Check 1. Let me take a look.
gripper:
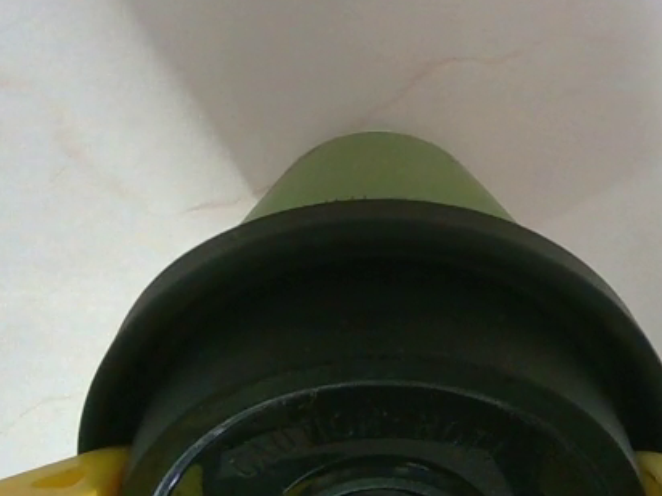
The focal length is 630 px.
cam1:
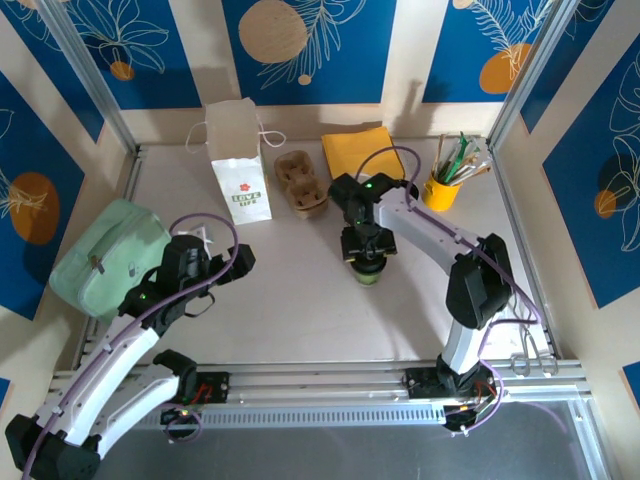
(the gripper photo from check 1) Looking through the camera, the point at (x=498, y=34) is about 180mm away.
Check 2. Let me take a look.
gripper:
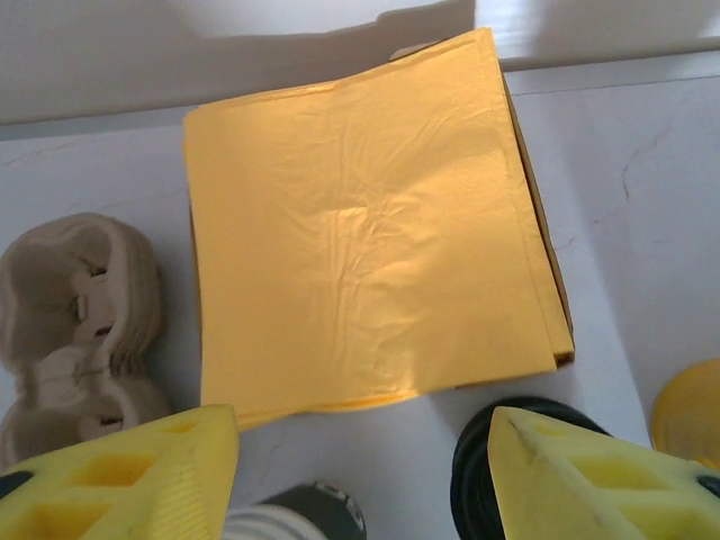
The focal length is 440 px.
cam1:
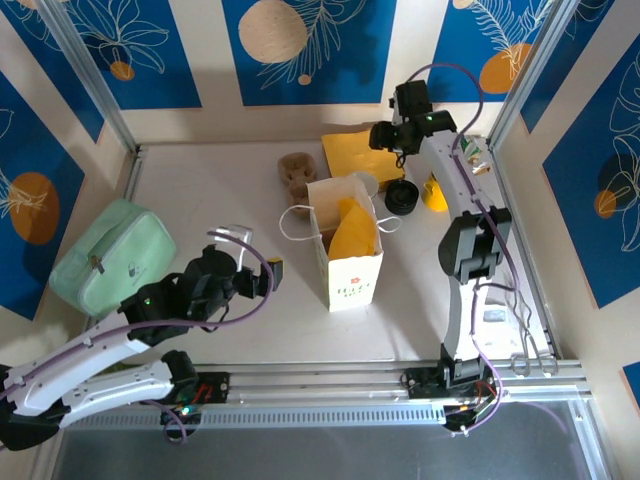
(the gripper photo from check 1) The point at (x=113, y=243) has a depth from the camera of 203mm.
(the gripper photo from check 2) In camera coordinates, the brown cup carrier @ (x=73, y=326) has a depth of 321mm.
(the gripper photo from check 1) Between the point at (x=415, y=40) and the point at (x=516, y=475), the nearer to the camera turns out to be the point at (x=516, y=475).
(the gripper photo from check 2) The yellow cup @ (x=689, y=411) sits 232mm from the camera.
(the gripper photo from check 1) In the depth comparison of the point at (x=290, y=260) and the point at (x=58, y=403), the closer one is the point at (x=290, y=260).
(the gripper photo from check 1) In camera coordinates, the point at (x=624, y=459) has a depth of 72mm.
